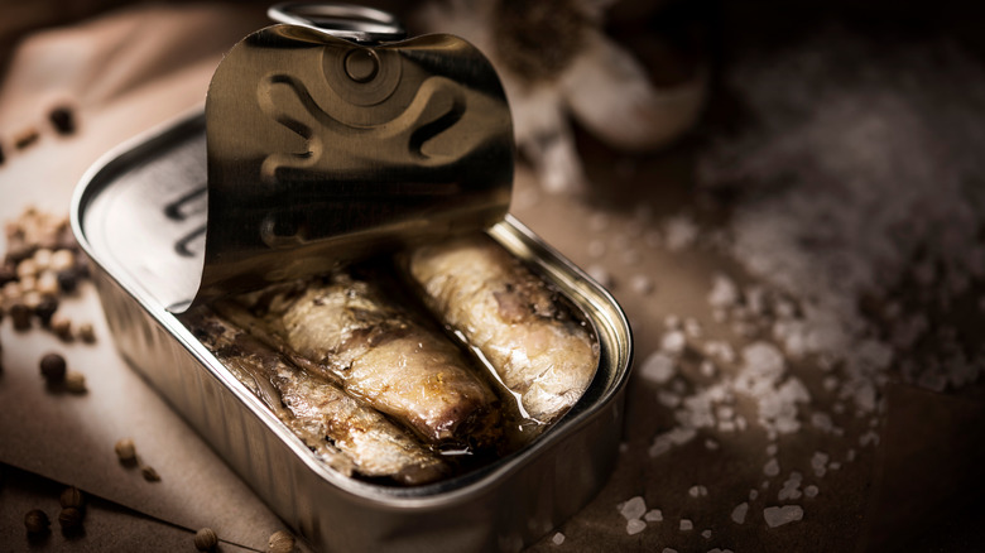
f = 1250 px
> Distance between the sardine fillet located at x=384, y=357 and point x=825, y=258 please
approx. 0.11 metres
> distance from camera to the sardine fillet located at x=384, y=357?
approx. 0.19 metres
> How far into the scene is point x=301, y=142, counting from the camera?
approx. 0.20 metres
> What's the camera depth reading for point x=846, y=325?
approx. 0.24 metres
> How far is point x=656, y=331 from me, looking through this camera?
approx. 0.24 metres
